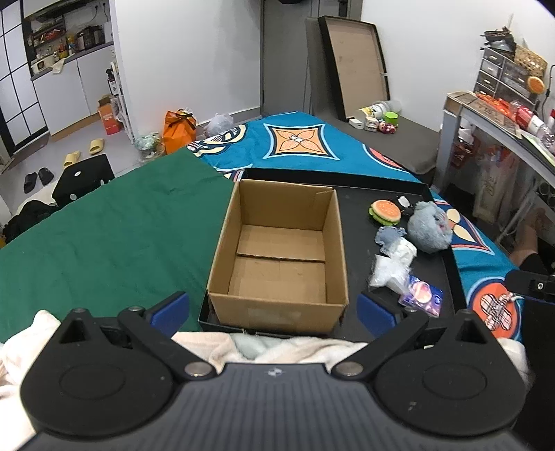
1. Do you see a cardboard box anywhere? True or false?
true
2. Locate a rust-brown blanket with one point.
I don't see a rust-brown blanket.
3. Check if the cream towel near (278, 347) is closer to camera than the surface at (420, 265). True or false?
true
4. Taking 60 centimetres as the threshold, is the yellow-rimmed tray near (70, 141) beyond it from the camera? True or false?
No yellow-rimmed tray in view, so I can't say.
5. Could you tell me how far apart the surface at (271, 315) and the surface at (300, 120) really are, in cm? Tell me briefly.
About 66.7 centimetres apart.
